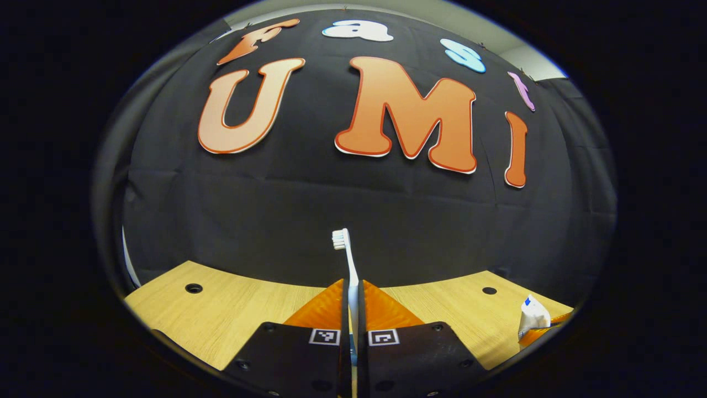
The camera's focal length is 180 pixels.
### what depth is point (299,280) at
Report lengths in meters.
About 0.435 meters.

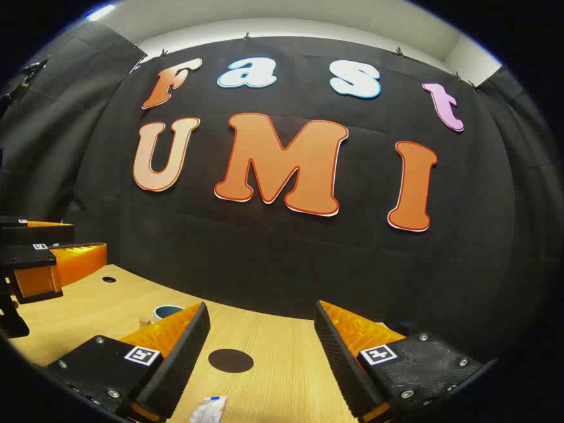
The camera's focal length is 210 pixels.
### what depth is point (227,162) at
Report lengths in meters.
About 0.576 meters.

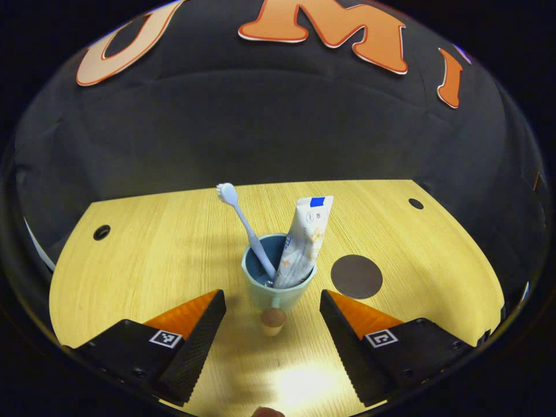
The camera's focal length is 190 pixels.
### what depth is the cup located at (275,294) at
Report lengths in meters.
About 0.165 meters.

